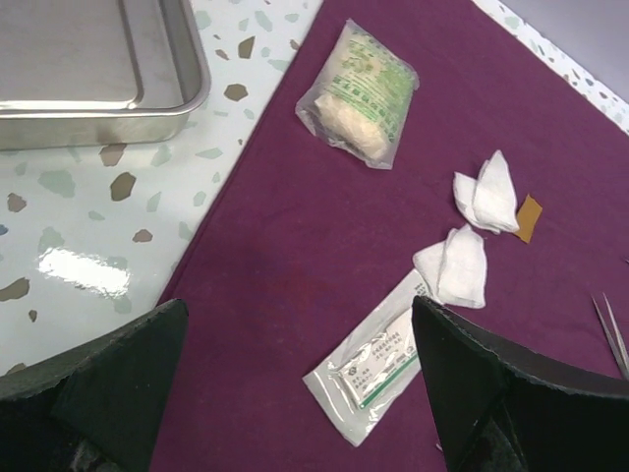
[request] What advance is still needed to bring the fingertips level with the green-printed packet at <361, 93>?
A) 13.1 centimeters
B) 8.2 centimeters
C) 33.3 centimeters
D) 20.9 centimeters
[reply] D
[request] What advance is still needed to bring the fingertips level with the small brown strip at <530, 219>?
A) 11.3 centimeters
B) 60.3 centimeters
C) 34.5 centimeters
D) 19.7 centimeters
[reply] D
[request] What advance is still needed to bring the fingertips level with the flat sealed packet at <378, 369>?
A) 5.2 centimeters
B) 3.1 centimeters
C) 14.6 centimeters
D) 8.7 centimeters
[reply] B
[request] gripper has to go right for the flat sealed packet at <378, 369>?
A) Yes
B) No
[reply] A
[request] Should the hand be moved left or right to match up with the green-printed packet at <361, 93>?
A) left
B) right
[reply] B
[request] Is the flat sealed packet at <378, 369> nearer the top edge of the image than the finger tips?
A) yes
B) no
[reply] B
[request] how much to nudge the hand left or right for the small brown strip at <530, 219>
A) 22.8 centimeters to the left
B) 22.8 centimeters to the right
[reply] B
